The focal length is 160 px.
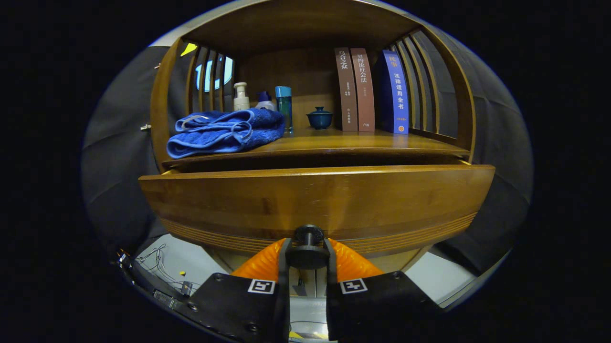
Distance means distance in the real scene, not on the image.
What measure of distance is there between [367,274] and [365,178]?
80 millimetres

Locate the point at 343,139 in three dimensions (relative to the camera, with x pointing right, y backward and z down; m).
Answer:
(0.051, -0.220, -0.064)

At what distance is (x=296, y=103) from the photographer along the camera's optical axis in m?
0.45

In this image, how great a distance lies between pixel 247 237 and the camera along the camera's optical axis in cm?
15.0

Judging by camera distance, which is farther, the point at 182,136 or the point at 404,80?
the point at 404,80

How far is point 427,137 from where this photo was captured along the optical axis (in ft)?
0.87

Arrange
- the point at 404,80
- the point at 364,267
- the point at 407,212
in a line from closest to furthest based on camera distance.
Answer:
the point at 364,267 < the point at 407,212 < the point at 404,80

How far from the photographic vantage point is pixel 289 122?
1.225ft

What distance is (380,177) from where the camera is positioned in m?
0.12

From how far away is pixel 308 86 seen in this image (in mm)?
420

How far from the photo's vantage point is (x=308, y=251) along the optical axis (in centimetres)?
10.2

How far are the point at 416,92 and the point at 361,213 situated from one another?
1.301 feet

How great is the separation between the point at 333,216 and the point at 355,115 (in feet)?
0.94

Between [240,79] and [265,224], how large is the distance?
560 mm

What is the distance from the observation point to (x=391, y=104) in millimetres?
287

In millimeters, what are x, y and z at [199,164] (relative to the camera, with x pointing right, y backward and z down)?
(-157, -185, -23)

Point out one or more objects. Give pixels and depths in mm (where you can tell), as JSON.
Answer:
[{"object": "small bowl", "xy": [320, 118], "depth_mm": 364}, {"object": "drawer", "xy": [315, 202], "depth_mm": 127}, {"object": "teal tumbler", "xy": [283, 107], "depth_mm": 345}, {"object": "cream pump bottle", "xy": [241, 96], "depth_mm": 334}, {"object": "countertop", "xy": [363, 143]}, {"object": "towel", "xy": [224, 131], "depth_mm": 179}]

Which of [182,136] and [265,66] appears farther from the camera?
[265,66]
